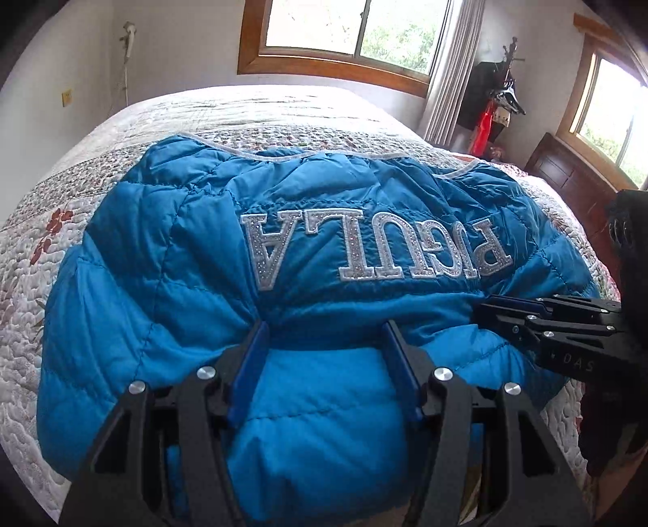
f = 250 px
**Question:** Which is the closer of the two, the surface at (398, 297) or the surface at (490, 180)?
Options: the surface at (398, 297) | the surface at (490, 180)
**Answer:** the surface at (398, 297)

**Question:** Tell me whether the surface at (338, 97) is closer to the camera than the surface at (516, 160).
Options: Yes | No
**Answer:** Yes

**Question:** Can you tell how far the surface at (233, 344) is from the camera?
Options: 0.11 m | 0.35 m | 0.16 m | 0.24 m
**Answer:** 0.11 m

